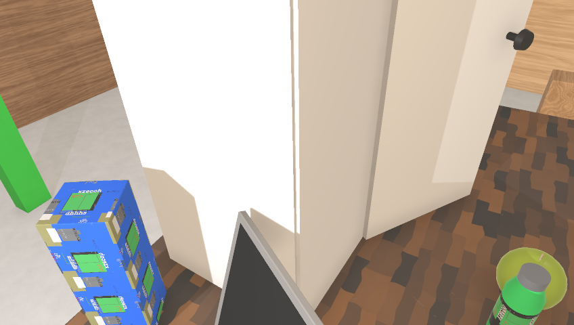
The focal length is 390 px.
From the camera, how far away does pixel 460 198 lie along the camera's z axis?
71.3 cm

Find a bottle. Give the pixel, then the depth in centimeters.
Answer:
(522, 297), 44.3 centimeters

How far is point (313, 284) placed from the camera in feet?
1.638

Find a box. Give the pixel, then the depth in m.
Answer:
[104, 252], 0.415 m

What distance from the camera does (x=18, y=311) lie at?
1.413 m

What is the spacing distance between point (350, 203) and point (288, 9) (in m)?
0.313

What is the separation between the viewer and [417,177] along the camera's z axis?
610 mm

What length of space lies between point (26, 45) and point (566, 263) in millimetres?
2769

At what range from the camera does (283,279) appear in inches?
13.48

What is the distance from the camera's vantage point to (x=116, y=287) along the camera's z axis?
0.451 metres

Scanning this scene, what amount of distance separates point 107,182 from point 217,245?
0.512 feet

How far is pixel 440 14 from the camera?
456 millimetres

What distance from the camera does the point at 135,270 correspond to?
1.497ft

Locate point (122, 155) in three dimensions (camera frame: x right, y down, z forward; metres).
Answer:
(-0.918, -0.040, 2.196)

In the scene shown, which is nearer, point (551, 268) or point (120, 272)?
point (120, 272)

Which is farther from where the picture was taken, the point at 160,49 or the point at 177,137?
the point at 177,137

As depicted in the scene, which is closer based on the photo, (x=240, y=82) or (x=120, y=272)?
(x=240, y=82)

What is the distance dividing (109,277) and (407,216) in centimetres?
45.6

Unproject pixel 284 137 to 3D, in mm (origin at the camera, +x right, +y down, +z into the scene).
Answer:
(-2, -22, 341)
